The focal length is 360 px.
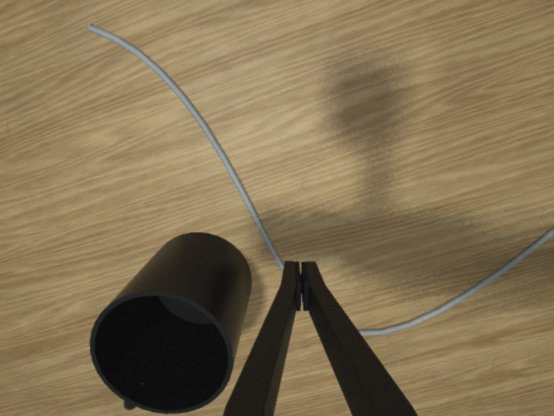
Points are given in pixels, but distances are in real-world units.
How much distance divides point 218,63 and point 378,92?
116mm

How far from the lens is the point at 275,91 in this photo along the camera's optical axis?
0.26m

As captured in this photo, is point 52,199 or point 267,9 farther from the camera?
point 52,199

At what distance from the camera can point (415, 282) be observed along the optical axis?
0.969 feet

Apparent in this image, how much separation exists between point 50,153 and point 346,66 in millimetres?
235

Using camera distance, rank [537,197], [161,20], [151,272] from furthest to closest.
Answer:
[537,197], [161,20], [151,272]

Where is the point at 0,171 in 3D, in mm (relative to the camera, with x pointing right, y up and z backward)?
(-221, 29, -285)

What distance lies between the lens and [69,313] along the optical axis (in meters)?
0.32

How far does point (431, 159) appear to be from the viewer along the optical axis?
0.27m

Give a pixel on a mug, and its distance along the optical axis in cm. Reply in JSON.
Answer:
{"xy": [171, 334], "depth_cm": 28.9}

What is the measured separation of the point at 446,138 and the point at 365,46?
8.9 centimetres

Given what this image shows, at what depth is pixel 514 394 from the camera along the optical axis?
321 millimetres

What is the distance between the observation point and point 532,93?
251mm

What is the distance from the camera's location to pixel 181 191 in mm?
283

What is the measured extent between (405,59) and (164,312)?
272 mm

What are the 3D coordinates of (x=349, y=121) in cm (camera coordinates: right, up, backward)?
(5.3, 6.3, -26.2)

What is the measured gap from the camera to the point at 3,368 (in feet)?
1.12

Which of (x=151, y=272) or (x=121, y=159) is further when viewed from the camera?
(x=121, y=159)
